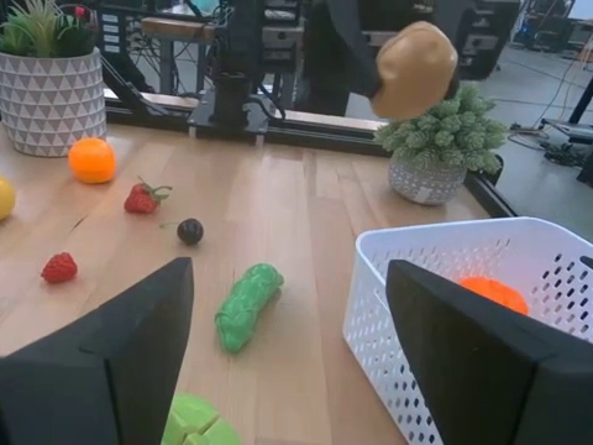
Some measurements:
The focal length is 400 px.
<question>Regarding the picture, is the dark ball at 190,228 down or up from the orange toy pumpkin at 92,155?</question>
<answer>down</answer>
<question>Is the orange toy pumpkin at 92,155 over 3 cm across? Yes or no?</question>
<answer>yes</answer>
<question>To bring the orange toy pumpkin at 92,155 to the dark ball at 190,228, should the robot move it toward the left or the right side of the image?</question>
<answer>right</answer>
